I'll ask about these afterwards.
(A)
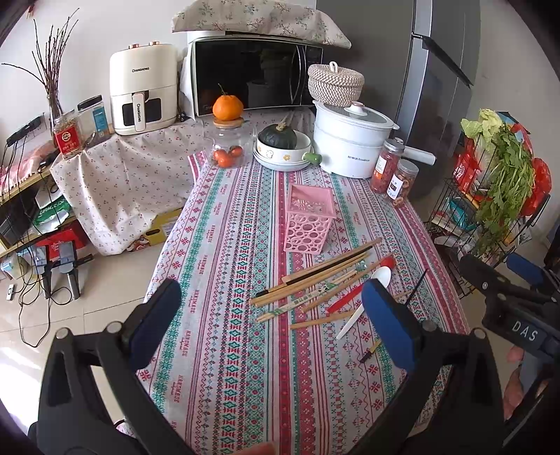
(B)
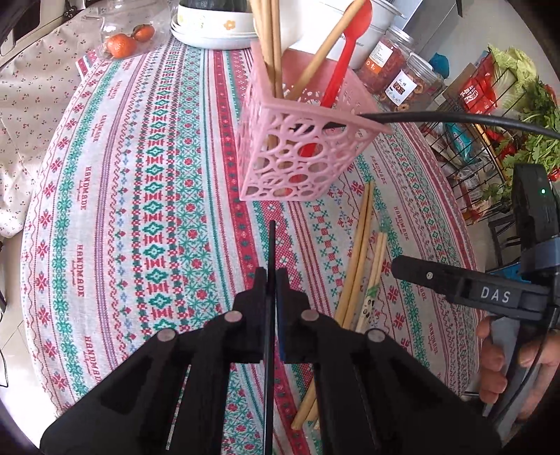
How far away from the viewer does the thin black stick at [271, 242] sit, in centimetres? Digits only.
13.5
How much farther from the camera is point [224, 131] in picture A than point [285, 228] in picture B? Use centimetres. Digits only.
34.8
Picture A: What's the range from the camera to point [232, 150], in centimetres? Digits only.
59.4
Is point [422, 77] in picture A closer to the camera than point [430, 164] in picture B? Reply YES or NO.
NO.
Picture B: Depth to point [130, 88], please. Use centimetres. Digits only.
17.9
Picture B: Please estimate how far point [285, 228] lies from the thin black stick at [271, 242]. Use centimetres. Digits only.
3.6
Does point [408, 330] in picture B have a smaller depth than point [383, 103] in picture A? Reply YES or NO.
YES.
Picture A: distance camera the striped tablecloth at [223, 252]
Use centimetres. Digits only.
37.3
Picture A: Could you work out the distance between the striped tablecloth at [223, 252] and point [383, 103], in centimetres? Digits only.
74.1
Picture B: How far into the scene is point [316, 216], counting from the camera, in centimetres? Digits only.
18.1
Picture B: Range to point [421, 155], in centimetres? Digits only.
27.9
